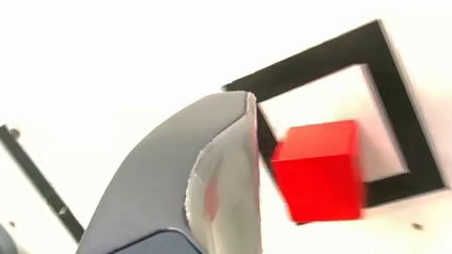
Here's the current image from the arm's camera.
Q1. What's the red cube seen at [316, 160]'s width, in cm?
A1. 4.4 cm

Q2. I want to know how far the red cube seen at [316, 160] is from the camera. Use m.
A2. 0.206 m

